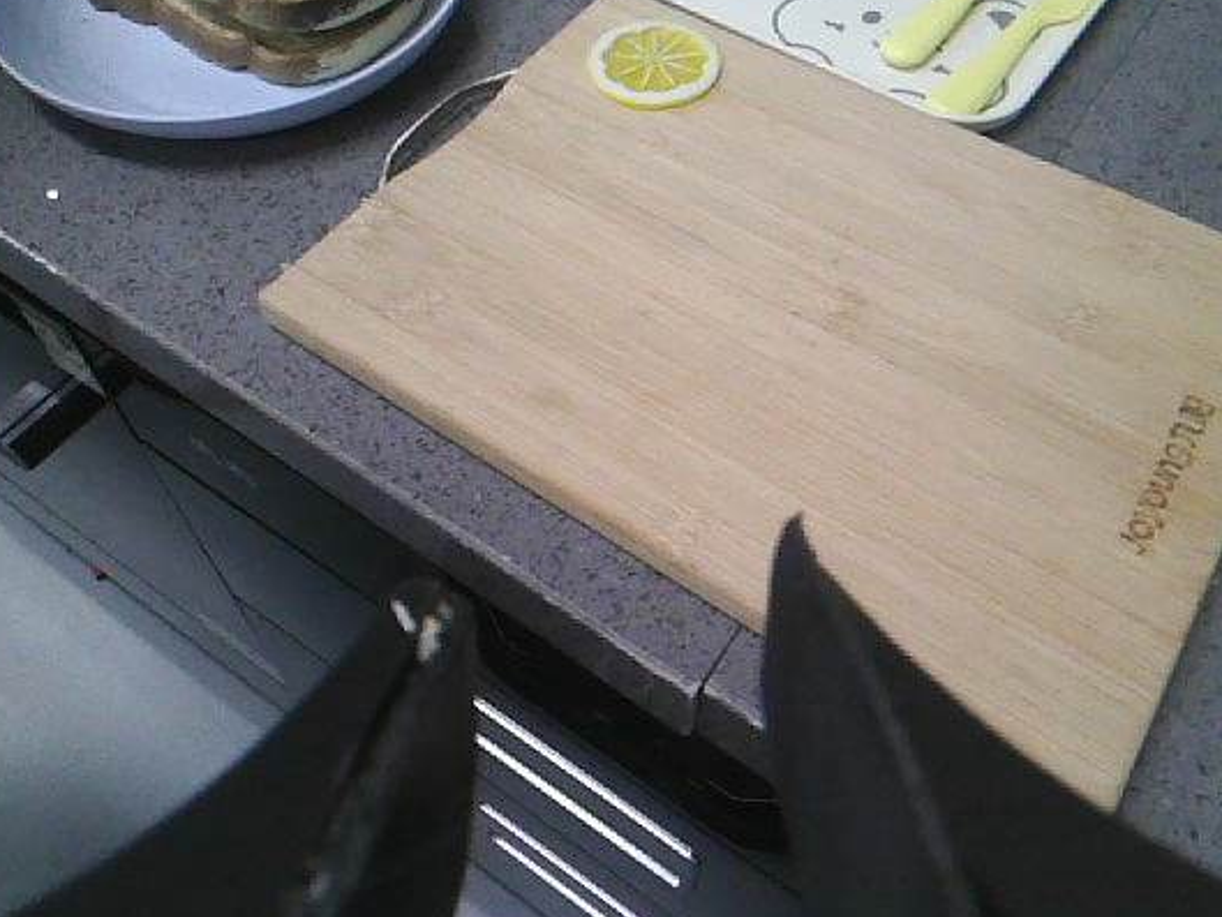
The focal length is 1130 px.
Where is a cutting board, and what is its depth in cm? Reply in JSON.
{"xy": [733, 312], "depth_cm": 42.2}
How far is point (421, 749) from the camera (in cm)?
8.9
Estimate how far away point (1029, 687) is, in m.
0.336
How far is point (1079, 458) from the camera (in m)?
0.382
